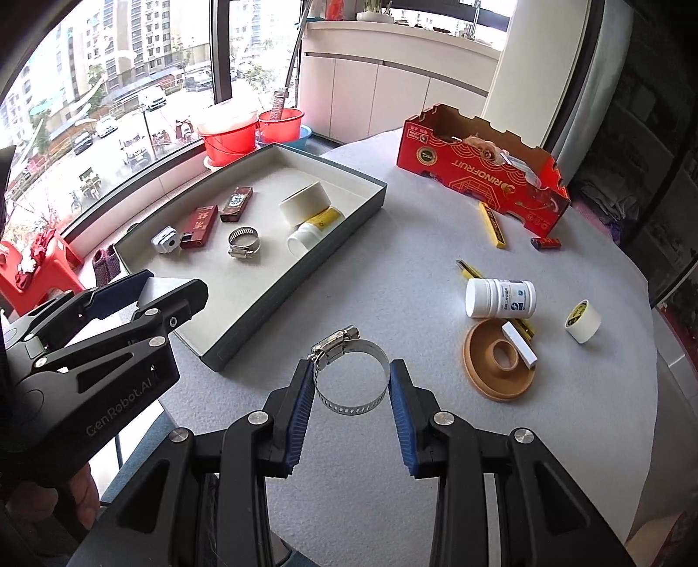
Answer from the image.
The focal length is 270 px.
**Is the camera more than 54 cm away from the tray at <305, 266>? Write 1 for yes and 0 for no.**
0

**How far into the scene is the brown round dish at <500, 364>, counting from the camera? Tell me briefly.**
I'd estimate 23.1 cm.

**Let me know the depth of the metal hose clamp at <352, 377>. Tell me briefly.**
Roughly 21.6 cm.

